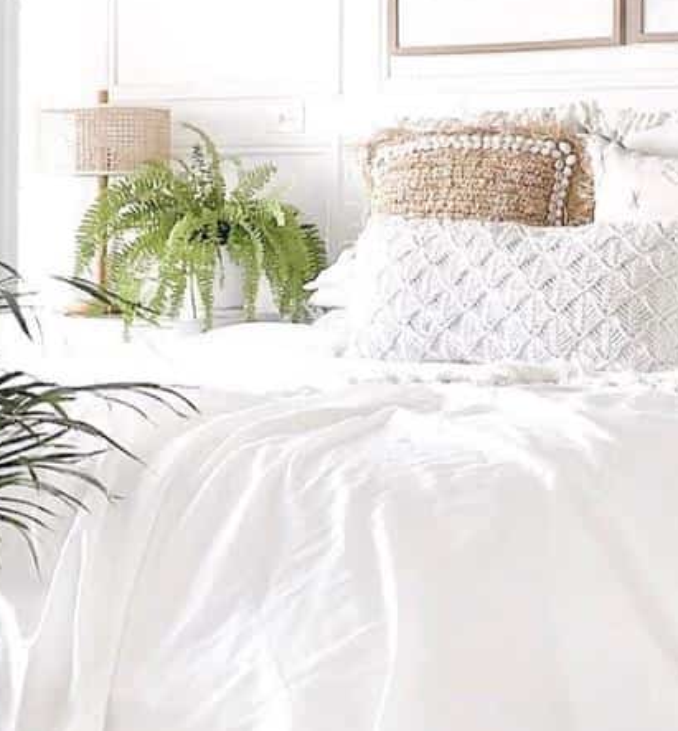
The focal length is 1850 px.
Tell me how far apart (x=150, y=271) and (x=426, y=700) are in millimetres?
2773

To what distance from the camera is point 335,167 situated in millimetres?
4708

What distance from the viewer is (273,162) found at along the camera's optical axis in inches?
189

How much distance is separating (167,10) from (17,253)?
4.36 feet

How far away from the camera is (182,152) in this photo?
16.3 ft

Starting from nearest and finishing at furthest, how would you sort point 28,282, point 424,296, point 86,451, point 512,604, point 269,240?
point 512,604 < point 86,451 < point 424,296 < point 269,240 < point 28,282

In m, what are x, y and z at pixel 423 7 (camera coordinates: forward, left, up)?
(4.54, -0.21, 0.87)

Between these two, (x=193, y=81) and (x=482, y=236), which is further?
(x=193, y=81)

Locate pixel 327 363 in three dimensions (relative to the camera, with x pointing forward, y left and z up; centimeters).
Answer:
(338, 2, 0)

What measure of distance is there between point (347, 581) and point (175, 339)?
2107 mm

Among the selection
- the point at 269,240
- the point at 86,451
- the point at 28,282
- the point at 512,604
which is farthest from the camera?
the point at 28,282

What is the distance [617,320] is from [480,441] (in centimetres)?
93

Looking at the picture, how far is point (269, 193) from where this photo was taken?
4774mm

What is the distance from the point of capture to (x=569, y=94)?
4338 mm

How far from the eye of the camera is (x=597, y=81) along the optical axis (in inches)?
169

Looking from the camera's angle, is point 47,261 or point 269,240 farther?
point 47,261

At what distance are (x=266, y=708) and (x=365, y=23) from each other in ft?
9.49

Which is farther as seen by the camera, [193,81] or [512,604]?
[193,81]

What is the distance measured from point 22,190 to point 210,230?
187cm

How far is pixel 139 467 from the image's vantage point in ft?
7.81

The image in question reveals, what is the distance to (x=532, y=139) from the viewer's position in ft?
13.0

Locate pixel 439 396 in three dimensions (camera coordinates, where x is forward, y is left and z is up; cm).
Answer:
(268, -15, -5)

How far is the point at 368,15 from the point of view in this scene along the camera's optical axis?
465cm
